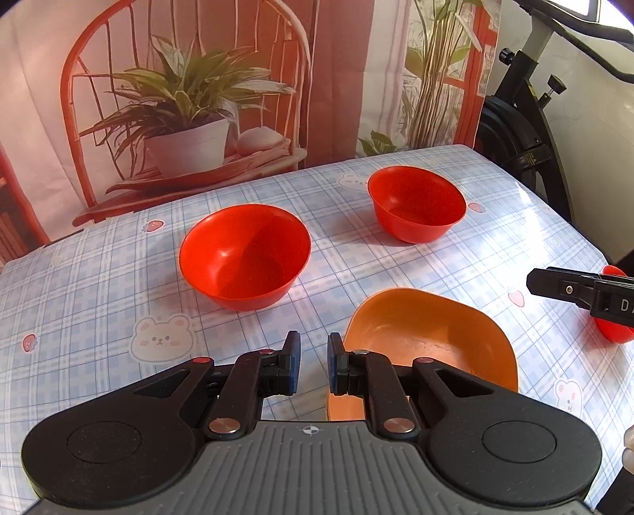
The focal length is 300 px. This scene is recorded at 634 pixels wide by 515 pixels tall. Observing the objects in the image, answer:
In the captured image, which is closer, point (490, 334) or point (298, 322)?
point (490, 334)

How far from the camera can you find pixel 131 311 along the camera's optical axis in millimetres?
262

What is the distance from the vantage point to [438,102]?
562mm

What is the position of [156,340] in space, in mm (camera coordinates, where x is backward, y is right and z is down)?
(-244, -144, 67)

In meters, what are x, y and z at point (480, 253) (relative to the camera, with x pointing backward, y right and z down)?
(-0.325, 0.210, -0.018)

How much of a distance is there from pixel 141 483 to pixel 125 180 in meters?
0.52

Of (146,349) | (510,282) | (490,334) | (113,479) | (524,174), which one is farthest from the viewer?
(524,174)

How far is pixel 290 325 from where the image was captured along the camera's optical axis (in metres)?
0.26

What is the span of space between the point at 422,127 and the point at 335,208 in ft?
1.39

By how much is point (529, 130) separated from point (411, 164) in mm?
493

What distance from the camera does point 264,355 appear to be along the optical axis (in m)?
0.10

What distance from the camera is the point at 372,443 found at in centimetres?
5.3

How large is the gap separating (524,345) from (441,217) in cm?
18.2

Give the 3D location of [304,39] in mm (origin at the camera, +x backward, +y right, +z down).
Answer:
(-374, -10, -368)

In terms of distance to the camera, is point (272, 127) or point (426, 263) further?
point (272, 127)

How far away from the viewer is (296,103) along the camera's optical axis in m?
0.47

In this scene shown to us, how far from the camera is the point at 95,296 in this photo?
0.27 m

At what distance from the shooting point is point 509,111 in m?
0.62

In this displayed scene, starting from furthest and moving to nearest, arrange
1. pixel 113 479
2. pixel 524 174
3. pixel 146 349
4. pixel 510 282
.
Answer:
1. pixel 524 174
2. pixel 510 282
3. pixel 146 349
4. pixel 113 479

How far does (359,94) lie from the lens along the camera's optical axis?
0.50 metres

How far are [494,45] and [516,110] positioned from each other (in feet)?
0.68

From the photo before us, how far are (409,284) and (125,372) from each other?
291 millimetres

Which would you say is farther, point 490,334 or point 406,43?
point 406,43
